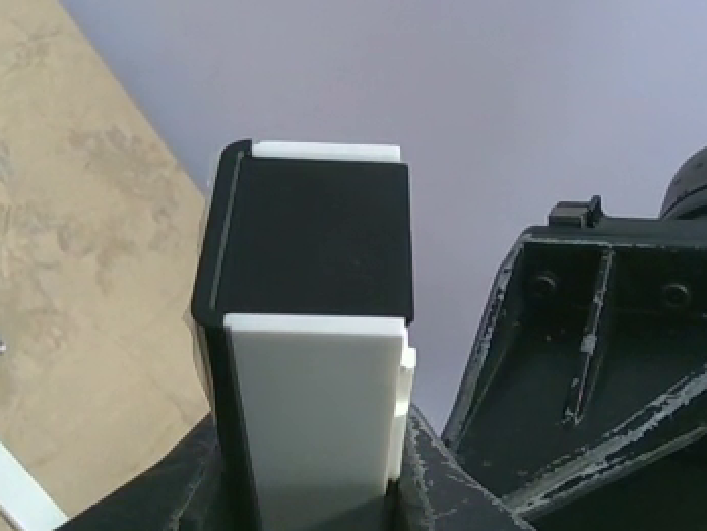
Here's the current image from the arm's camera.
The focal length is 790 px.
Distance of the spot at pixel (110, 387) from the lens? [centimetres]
Approx. 54.8 centimetres.
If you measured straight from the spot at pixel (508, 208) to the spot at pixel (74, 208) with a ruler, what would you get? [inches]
Approx. 15.4 inches.
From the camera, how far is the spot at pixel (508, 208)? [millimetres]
Approx. 757 millimetres.
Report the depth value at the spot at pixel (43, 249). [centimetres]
Approx. 55.9 centimetres.
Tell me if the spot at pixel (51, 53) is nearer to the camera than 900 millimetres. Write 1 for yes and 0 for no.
1
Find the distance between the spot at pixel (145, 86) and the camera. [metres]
Approx. 0.783 metres.
